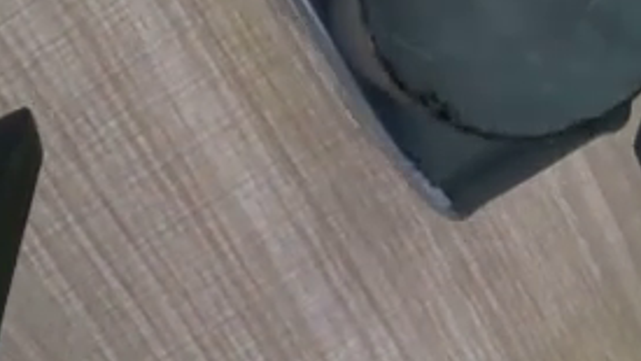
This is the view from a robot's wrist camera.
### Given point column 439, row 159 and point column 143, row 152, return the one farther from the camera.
point column 143, row 152

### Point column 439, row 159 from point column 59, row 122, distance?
12.8 centimetres

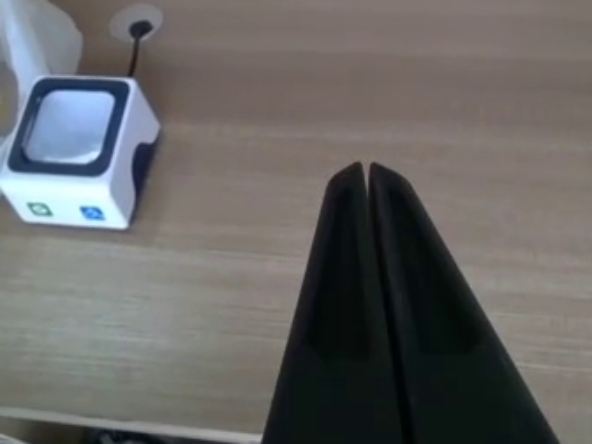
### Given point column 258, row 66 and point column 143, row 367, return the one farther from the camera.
point column 258, row 66

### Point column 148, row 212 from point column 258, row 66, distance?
19.1 centimetres

